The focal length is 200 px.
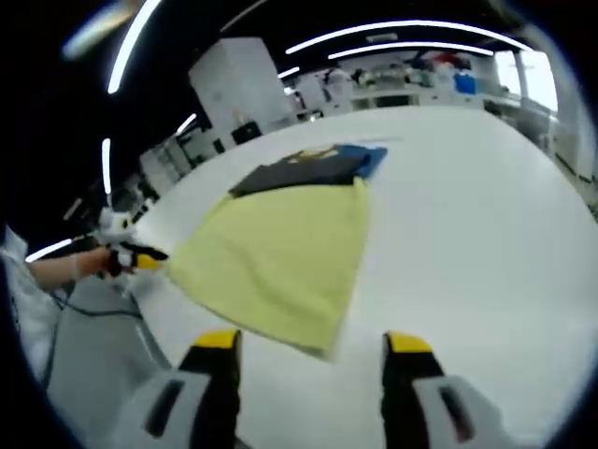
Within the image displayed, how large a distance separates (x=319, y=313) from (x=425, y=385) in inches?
4.55

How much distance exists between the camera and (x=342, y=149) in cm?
43.0

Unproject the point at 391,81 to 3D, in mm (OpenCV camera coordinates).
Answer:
(1443, -2807, 2361)

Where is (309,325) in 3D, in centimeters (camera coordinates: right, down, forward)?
(0.1, 7.0, 15.5)

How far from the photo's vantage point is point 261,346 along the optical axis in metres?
0.153

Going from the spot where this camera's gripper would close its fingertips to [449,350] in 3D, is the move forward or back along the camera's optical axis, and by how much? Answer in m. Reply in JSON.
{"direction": "back", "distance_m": 0.031}

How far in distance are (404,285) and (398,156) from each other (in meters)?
0.282

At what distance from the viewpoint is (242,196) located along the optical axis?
0.422 metres

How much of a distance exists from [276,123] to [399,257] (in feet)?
10.171

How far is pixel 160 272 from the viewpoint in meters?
0.327

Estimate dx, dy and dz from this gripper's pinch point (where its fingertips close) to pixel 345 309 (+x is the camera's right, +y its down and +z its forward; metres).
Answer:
(0.019, 0.001, 0.028)

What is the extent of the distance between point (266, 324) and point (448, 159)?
0.381m

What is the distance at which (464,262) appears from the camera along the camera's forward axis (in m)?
0.138

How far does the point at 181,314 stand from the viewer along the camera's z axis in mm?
214

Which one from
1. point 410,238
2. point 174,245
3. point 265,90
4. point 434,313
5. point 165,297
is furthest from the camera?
point 265,90

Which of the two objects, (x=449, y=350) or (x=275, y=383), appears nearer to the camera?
(x=449, y=350)

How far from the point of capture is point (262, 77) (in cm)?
225.6

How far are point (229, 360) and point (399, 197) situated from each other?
0.251m

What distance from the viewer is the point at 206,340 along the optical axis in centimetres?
8.5

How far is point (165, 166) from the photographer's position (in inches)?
166.48

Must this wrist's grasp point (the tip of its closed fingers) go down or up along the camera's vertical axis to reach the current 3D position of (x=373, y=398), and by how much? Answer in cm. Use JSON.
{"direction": "down", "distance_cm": 4.9}

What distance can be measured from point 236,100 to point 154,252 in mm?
2930

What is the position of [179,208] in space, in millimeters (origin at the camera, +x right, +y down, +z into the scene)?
(-506, -132, 644)

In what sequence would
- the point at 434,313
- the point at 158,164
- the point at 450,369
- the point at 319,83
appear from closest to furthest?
the point at 450,369 < the point at 434,313 < the point at 319,83 < the point at 158,164

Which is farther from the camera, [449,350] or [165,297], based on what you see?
[165,297]

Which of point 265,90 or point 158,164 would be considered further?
point 158,164

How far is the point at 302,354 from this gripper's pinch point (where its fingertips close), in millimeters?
39
